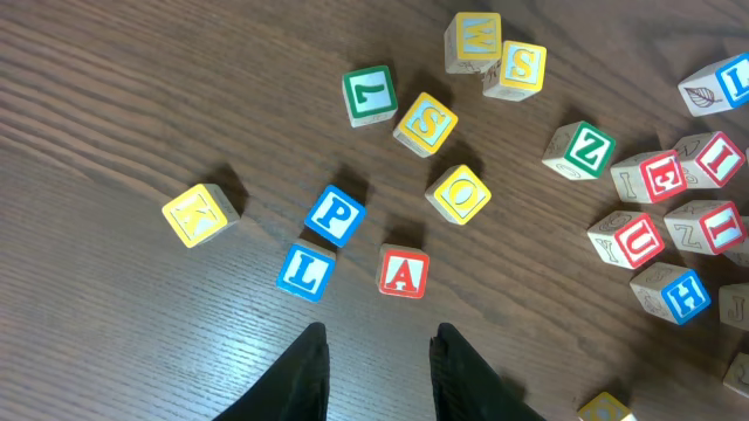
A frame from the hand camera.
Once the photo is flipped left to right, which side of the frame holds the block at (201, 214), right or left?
Right
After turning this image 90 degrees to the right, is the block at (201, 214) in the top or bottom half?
Top
